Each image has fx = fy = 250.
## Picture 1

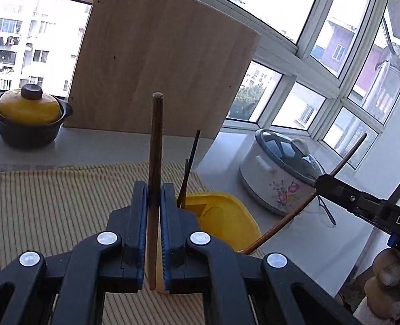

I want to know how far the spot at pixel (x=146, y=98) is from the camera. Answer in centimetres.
65.8 cm.
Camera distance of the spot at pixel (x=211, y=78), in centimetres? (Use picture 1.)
74.4 cm.
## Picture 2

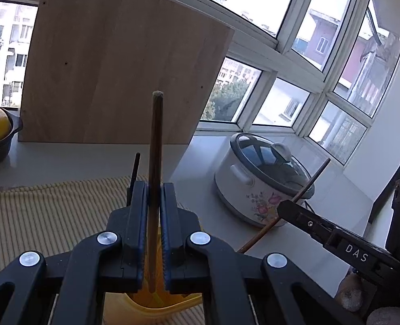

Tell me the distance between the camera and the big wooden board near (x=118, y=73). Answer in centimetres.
54.0 cm.
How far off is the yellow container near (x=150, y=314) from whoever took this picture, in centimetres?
21.2 cm.
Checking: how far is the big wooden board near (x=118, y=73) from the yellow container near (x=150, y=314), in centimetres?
51.2 cm.
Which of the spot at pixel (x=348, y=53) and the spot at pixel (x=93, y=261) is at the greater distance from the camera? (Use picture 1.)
The spot at pixel (x=348, y=53).
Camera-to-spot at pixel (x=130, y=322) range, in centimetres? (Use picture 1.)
29.6 cm.
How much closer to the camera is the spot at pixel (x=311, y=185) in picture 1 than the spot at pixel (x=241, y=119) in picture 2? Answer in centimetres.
56.7 cm.
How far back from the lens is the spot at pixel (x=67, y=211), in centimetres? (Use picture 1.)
38.7 cm.
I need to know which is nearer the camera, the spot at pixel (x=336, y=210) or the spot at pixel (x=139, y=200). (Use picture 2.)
The spot at pixel (x=139, y=200).
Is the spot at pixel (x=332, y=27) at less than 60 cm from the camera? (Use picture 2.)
No.
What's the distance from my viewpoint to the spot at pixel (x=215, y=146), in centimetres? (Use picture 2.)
94.5 cm.
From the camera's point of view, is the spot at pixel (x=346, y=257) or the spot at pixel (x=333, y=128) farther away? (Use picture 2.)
The spot at pixel (x=333, y=128).
